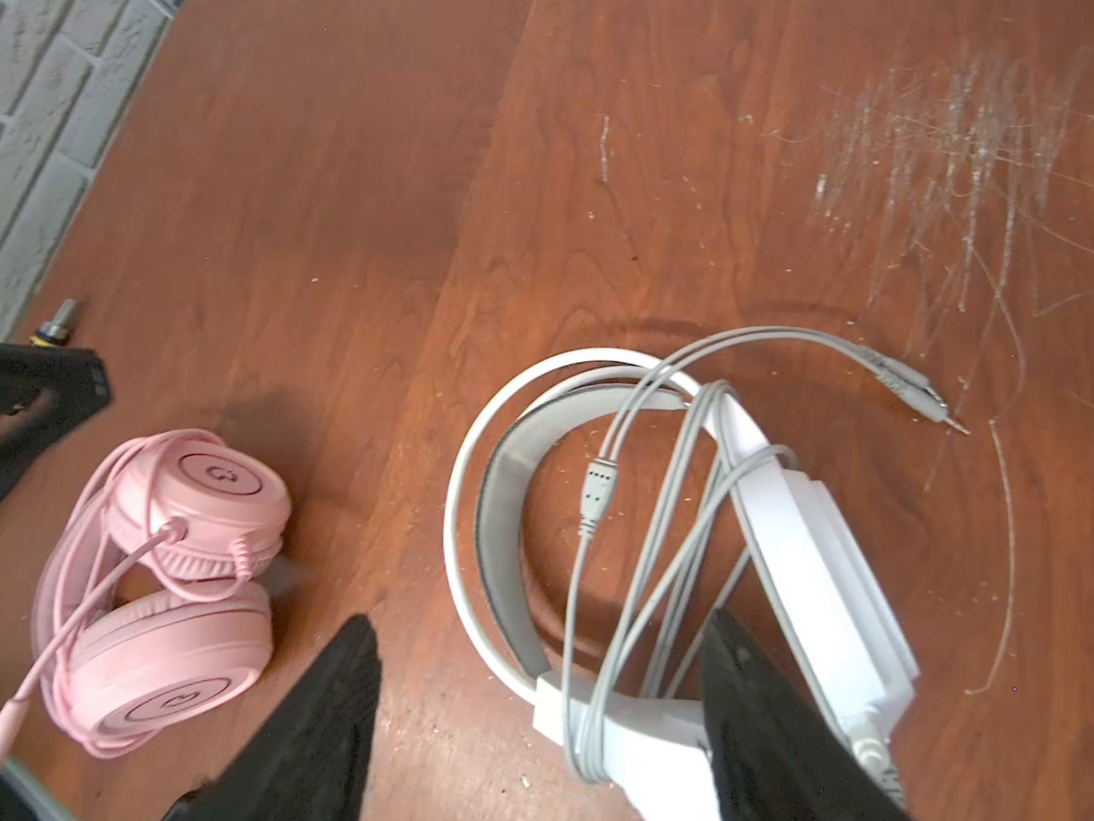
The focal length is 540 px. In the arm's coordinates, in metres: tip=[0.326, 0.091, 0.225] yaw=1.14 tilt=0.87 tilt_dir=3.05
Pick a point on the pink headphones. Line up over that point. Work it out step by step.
Pink headphones: pixel (181, 508)
Where the gripper would land: (660, 579)
Offset right in the picture ≈ -0.259 m
Offset up in the picture ≈ 0.031 m
Picture right, in the arm's axes = (cos(yaw), sin(yaw)) = (cos(1.14), sin(1.14)) = (0.418, 0.909)
Picture up, in the arm's axes = (-sin(yaw), cos(yaw)) = (-0.909, 0.418)
Move = offset right * picture right + offset up * picture up = -0.259 * (0.418, 0.909) + 0.031 * (-0.909, 0.418) = (-0.136, -0.222) m
Target = tip + move = (0.326, 0.091) + (-0.136, -0.222) = (0.190, -0.131) m
Length of the move = sqrt((-0.136)^2 + (-0.222)^2) = 0.260 m
Lined up to begin with (within 0.02 m)? 0.260 >= 0.02, so no
